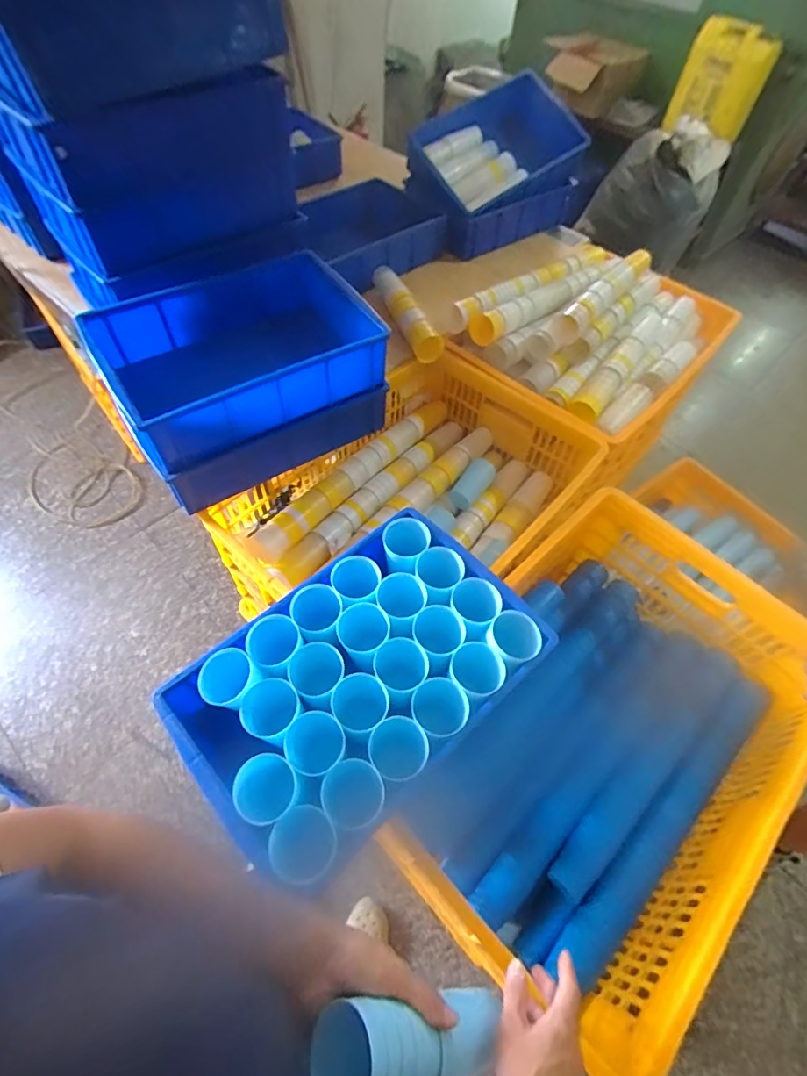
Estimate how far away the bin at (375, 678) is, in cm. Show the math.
Edge pixels: (214, 811), (514, 593)
Real span ~ 45.2 cm
Span in pixels = sqrt((514 - 214)**2 + (811 - 593)**2) = 371 px
Focal length ~ 490 px
Depth = focal length * real span / span in pixels = 490 * 45.2 / 371 = 59.7 cm
